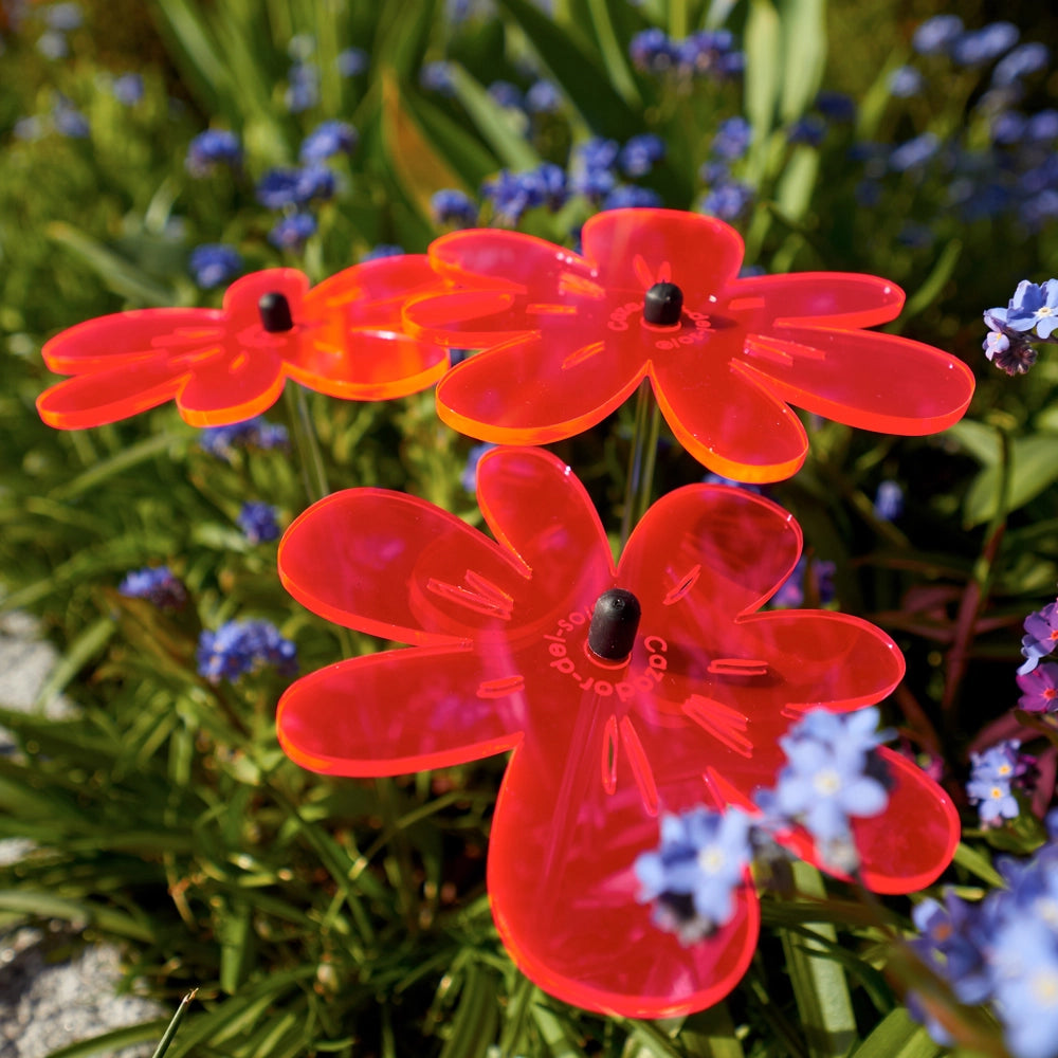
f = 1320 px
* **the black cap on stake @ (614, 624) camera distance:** 18.6 centimetres
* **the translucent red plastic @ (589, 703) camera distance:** 19.0 centimetres
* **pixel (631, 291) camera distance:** 23.1 centimetres
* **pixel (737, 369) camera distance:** 21.4 centimetres
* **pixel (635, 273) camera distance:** 23.5 centimetres
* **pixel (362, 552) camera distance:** 20.7 centimetres
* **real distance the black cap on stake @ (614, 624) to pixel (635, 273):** 7.8 centimetres
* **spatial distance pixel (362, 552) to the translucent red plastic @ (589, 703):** 4.4 centimetres
